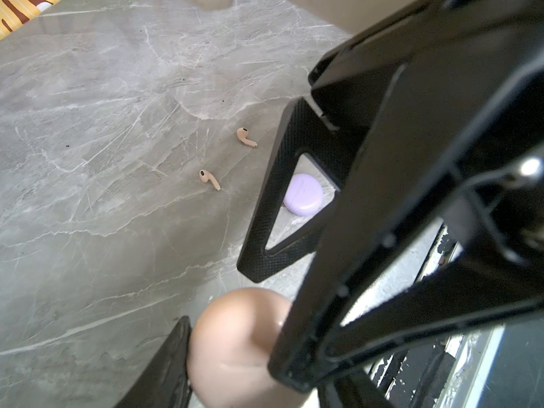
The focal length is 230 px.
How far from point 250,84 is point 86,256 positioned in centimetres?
30.9

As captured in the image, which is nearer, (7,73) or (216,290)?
(216,290)

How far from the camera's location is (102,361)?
8.72 inches

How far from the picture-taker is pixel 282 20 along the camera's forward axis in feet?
1.298

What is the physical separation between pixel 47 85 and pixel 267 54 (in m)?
0.348

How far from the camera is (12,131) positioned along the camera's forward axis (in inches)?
11.59

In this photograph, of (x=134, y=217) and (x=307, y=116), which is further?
(x=134, y=217)

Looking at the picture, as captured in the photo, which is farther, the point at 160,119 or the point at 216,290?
the point at 160,119

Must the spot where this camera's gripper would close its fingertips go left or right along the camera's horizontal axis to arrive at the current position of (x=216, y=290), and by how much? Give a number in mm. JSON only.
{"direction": "left", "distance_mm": 54}

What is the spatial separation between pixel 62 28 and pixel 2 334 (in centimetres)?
44.7

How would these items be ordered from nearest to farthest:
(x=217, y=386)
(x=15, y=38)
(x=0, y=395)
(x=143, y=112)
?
(x=217, y=386)
(x=0, y=395)
(x=143, y=112)
(x=15, y=38)

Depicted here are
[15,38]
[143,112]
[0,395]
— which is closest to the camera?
[0,395]

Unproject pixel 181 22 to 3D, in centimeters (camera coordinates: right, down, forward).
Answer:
(-15.8, -29.5, 38.2)

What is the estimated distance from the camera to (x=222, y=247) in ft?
0.876

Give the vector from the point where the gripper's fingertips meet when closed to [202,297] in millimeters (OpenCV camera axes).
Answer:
(-69, 47, 153)

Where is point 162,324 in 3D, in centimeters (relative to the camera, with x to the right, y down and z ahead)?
(-11.8, 12.0, 23.7)

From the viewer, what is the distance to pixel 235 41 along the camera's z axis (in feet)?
1.228

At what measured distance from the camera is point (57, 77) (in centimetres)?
32.9

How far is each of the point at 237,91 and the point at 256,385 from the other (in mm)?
344

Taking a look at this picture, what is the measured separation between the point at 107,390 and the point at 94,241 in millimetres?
147

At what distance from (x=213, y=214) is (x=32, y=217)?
22.5 cm

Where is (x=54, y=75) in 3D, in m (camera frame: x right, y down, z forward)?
(-0.344, -0.189, 0.330)

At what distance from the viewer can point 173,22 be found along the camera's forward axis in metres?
0.381

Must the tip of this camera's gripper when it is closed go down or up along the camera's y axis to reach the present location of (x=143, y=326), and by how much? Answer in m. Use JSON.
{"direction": "down", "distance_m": 0.073}

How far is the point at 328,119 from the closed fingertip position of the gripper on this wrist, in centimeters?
9.0

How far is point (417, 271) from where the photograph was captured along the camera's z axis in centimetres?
27.7

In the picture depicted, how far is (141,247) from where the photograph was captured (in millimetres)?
259
